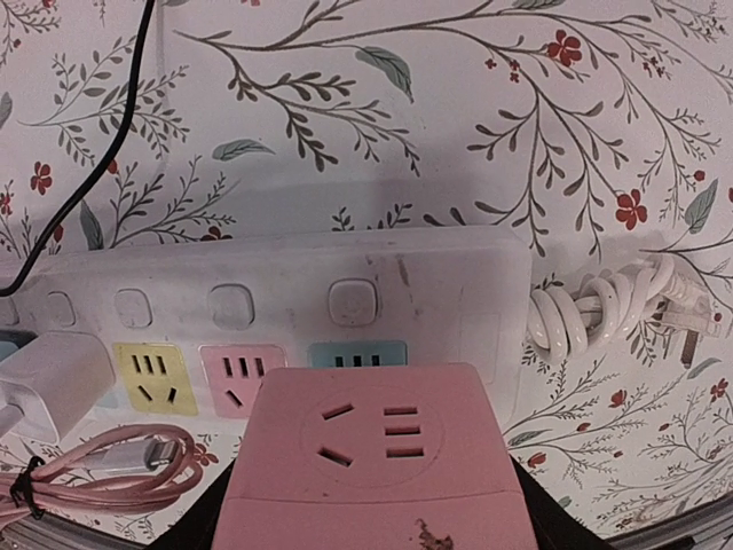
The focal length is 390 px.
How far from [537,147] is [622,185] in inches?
1.80

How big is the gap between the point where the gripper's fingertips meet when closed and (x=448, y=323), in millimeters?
56

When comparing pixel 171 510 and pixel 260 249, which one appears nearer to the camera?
pixel 171 510

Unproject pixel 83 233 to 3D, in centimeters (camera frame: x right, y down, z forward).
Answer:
(-13.4, -1.9, 15.0)

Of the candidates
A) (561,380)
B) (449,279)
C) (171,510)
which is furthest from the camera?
(561,380)

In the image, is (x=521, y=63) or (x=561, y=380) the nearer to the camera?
(x=521, y=63)

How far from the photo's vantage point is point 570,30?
124 millimetres

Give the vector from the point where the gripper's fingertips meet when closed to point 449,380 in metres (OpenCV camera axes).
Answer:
(0.020, -0.024, 0.005)

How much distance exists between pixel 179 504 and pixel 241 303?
0.073m

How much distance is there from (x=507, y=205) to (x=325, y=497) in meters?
0.124

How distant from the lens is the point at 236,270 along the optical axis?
0.124 m

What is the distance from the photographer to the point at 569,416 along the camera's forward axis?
0.590 feet

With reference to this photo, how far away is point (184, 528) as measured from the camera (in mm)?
63

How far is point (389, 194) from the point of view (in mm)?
146

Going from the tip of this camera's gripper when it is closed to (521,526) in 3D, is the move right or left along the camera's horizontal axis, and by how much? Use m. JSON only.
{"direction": "right", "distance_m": 0.028}

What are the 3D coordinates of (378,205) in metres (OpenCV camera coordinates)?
(0.004, -0.026, 0.147)

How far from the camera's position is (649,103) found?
0.131 m

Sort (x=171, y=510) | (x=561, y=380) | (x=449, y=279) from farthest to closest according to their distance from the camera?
(x=561, y=380), (x=449, y=279), (x=171, y=510)

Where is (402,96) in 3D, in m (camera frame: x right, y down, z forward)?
(0.013, -0.065, 0.135)

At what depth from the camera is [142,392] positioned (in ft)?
0.458

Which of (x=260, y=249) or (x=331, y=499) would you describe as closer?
(x=331, y=499)

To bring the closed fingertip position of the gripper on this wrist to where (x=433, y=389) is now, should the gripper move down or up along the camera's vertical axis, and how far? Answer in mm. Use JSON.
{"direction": "up", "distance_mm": 23}

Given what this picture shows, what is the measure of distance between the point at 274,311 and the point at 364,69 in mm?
93

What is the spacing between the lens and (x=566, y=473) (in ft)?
0.637

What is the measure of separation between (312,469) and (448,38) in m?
0.146

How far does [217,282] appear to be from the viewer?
0.410ft
